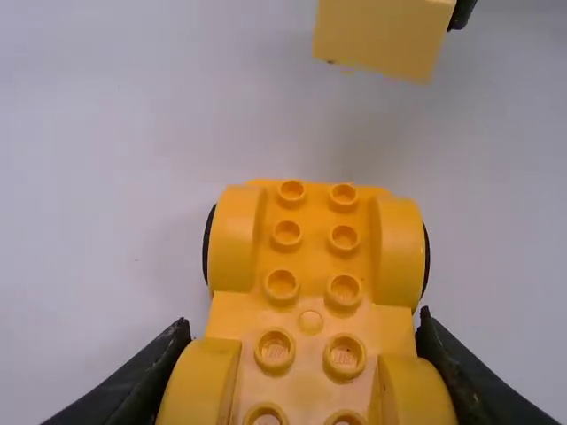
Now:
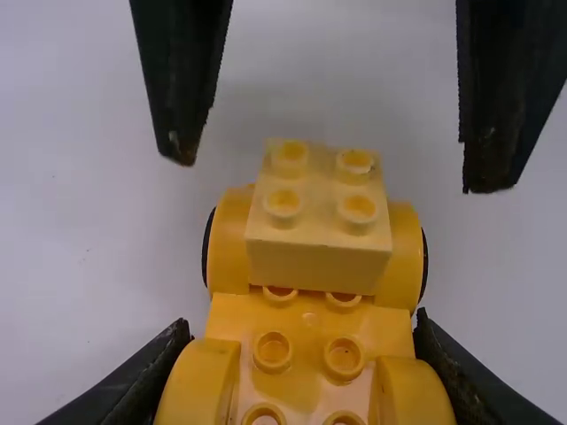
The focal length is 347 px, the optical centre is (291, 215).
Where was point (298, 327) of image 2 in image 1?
moved
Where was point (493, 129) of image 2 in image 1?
moved
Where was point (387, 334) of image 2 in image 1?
moved
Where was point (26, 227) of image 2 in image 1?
[73, 237]
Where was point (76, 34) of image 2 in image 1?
[105, 34]
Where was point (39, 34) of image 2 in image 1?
[68, 34]
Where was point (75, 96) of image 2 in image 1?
[109, 98]
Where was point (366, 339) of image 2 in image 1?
moved
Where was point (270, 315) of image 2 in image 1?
moved
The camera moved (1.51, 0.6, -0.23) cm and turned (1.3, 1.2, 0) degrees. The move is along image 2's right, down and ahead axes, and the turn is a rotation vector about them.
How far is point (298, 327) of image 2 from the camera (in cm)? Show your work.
Match in image 1: it moved, so can't triangulate
Depth ≈ 7.9 cm
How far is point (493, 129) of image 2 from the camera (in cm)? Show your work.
Match in image 1: it moved, so can't triangulate
Depth ≈ 7.1 cm
